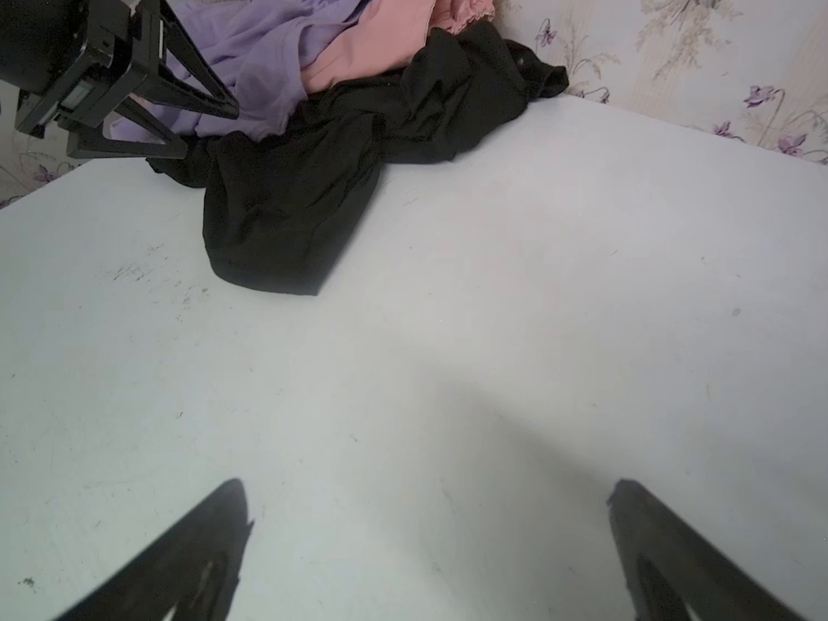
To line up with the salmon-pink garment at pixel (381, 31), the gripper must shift left.
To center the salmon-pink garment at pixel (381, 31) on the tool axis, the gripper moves 39 millimeters to the left and 133 millimeters up.
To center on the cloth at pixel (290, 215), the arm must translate left.
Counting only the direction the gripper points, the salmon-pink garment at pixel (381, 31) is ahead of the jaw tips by 391 millimeters.
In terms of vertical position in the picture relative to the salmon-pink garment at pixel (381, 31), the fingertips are further down.
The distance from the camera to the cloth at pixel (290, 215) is 325 millimeters.
